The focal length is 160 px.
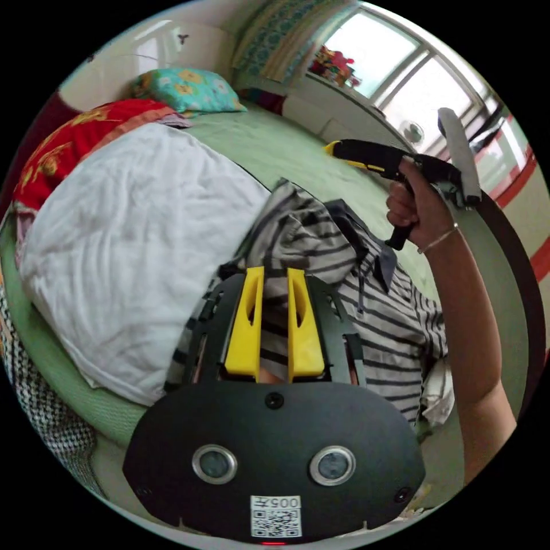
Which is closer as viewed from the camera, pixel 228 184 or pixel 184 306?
pixel 184 306

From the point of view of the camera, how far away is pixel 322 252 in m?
0.324

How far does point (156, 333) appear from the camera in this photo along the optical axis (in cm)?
15.1

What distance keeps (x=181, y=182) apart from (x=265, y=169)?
1.006 ft

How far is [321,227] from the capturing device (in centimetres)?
34.7

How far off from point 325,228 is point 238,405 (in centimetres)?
36.8

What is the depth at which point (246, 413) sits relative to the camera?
0.042 m

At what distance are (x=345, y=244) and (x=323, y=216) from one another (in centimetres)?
9.2

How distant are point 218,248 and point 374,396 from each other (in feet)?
0.813

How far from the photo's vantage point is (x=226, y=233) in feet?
0.814

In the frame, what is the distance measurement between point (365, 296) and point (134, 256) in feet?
1.494

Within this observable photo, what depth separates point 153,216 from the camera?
17.1 cm

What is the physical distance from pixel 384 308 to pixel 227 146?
2.317 ft

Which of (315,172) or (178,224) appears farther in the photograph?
(315,172)

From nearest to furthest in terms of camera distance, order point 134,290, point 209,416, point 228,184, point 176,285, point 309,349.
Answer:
point 209,416, point 309,349, point 134,290, point 176,285, point 228,184

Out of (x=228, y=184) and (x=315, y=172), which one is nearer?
(x=228, y=184)

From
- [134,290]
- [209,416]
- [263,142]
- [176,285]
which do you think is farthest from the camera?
[263,142]

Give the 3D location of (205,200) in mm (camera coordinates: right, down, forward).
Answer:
(-117, -130, 230)

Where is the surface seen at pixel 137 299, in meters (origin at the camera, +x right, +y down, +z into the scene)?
(-0.163, 0.023, 0.144)

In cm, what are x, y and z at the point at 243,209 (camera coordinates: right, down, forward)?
(-6.3, -13.1, 28.0)

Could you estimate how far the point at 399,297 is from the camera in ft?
1.380

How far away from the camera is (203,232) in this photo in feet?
0.726

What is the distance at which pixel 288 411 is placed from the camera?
1.71 inches
